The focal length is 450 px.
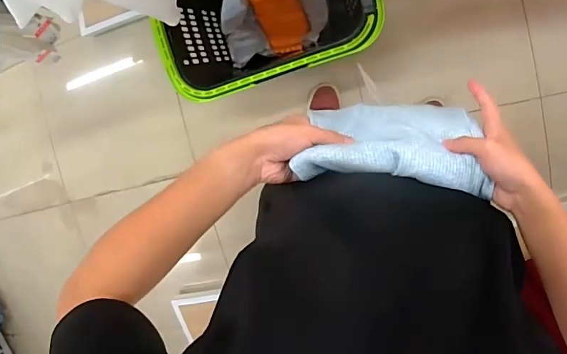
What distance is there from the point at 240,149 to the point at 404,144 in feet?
0.566

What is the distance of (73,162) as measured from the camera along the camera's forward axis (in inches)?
65.76

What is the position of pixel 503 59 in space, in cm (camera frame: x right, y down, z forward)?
(73.1, -39.7, 132.5)

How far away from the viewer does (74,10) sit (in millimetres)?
571

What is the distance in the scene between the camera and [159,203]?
438mm

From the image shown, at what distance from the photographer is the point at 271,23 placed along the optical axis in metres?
1.309

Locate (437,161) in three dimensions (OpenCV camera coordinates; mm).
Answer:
(164, -16, 456)

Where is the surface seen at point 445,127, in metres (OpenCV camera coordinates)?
(0.191, -0.059, 0.499)

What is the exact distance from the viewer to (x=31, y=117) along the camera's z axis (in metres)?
1.657

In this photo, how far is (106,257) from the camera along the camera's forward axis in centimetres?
38.9

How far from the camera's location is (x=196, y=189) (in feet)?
1.477

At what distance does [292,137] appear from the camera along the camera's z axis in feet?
1.581

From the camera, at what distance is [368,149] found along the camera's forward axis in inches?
18.25
